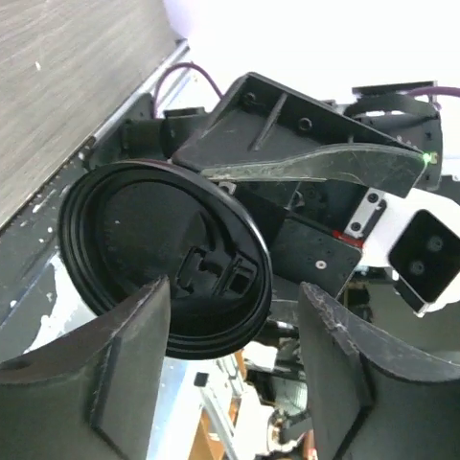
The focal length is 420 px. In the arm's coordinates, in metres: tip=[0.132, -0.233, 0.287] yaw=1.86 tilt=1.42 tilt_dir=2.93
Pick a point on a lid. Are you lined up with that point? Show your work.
Lid: pixel (149, 249)
Going straight down, the gripper lands: left of the image
Gap right in the image ~ 0.016 m
Gap up in the image ~ 0.016 m
Image right, in the arm's axes = (cos(yaw), sin(yaw)) = (cos(1.86), sin(1.86)) = (-0.285, 0.958)
Image up, in the arm's axes = (-sin(yaw), cos(yaw)) = (-0.958, -0.285)
Move = gap right * image right + gap up * image up = 0.016 * (-0.285, 0.958) + 0.016 * (-0.958, -0.285) = (-0.020, 0.011) m
Goal = tip + move = (0.132, -0.233) + (-0.020, 0.011) = (0.112, -0.222) m
Distance to move = sqrt((-0.020)**2 + 0.011**2) = 0.023 m
Lined up (within 0.02 m)? 0.023 >= 0.02, so no
